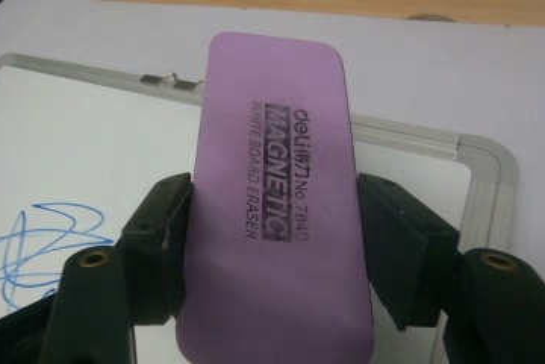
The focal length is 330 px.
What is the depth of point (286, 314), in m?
0.076
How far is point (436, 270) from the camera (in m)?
0.065
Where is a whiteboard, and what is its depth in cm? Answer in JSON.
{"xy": [47, 155], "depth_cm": 24.3}
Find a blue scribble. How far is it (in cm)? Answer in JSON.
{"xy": [14, 275], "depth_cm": 19.2}
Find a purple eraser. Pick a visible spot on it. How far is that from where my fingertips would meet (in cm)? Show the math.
Where the fingertips would meet: at (266, 201), depth ≈ 11.2 cm
Purple eraser: at (274, 308), depth ≈ 7.6 cm
Forward = object depth - fingertip depth = 7.6 - 11.2 = -3.6 cm
Right of the fingertips ≈ -0.1 cm
Down from the fingertips ≈ 2.3 cm
Total distance = √(forward² + right² + down²) = √((-3.6)² + (-0.1)² + 2.3²) = 4.3 cm
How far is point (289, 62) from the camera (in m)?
0.097
